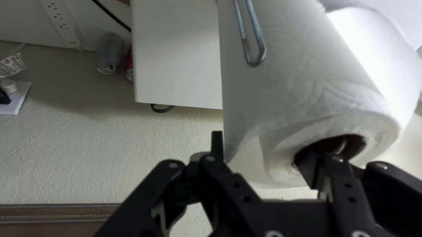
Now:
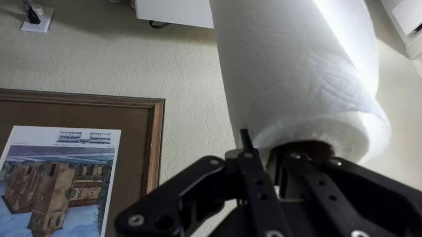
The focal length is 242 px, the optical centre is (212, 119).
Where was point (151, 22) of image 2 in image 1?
[152, 105]
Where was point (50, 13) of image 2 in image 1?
[26, 88]
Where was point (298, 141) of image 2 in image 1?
moved
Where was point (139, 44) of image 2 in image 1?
[136, 125]
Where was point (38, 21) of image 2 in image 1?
[8, 101]
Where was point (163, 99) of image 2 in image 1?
hidden
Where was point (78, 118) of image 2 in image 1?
out of view
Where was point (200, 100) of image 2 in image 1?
hidden
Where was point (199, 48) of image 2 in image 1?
[208, 126]
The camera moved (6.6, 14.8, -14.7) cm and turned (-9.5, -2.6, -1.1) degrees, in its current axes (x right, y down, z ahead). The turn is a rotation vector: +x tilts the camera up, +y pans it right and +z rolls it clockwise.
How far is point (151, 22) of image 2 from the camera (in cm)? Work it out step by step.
In image 1: (152, 105)
Lens distortion: small
With the camera's turn undone = (152, 105) rotated by (9.5, 2.6, 1.1) degrees = (163, 63)
Parallax in y = 63 - 22 = 41 px
Pixels from centre = 63 - 119 = -56 px
Depth = (focal length * move down - pixels from centre * move ahead) / parallax = (242 * 14.8 - (-56) * (-14.7)) / 41 = (3581.6 - 823.2) / 41 = 2758.4 / 41 = 67.3 cm
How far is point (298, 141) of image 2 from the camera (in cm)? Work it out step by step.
In image 1: it moved, so can't triangulate
Depth by eye: about 13.7 cm
